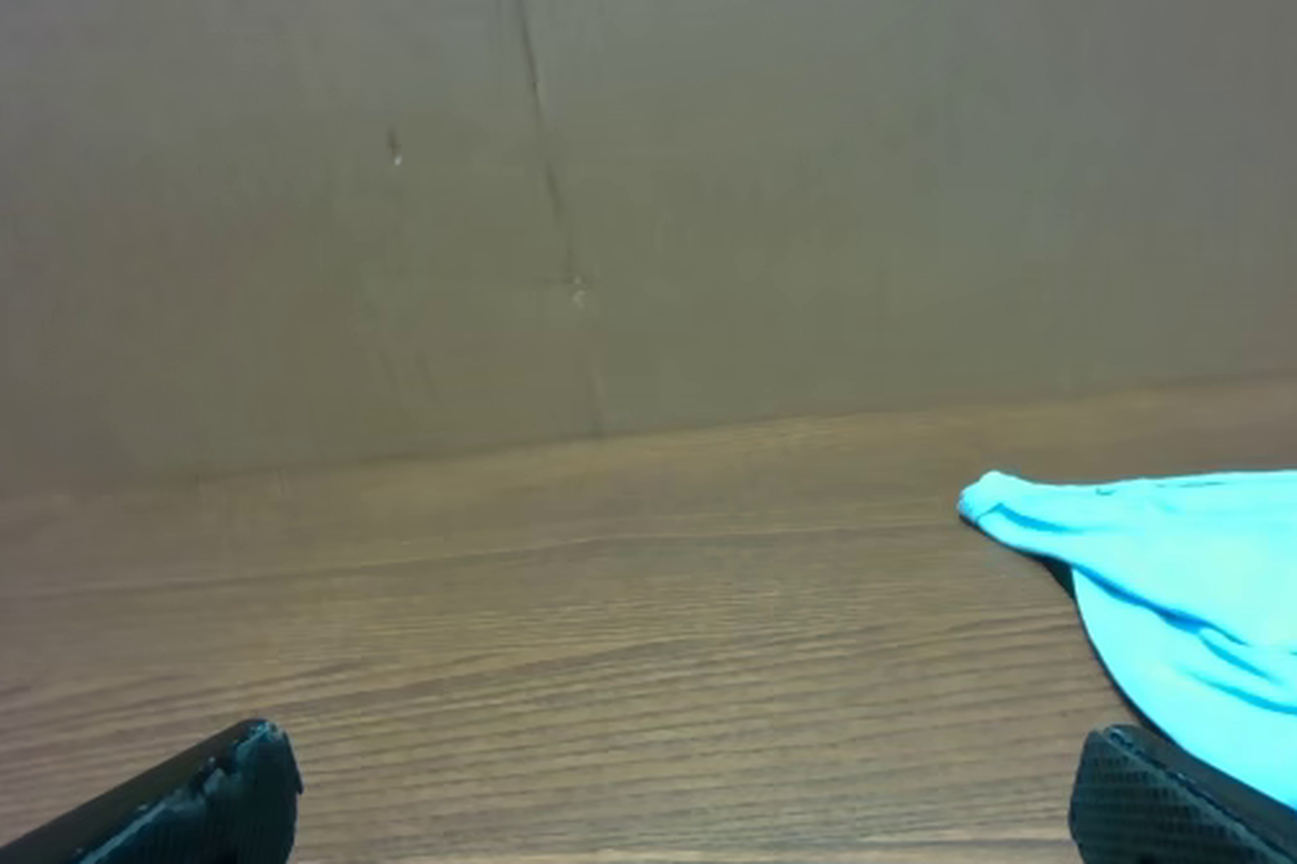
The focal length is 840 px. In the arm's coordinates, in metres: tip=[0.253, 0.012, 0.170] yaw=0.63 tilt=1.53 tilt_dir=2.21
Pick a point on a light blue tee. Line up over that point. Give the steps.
Light blue tee: pixel (1295, 594)
Where the gripper would land: below the image
Error right in the image ≈ 0.245 m
Error up in the image ≈ 0.231 m
Image right, in the arm's axes = (cos(yaw), sin(yaw)) = (cos(0.63), sin(0.63)) = (0.808, 0.589)
Image up, in the arm's axes = (-sin(yaw), cos(yaw)) = (-0.589, 0.808)
Move = error right * image right + error up * image up = 0.245 * (0.808, 0.589) + 0.231 * (-0.589, 0.808) = (0.062, 0.331) m
Target = tip + move = (0.253, 0.012) + (0.062, 0.331) = (0.315, 0.343) m
Length of the move = sqrt(0.062^2 + 0.331^2) = 0.337 m
Already lined up (within 0.02 m)? 0.337 >= 0.02, so no
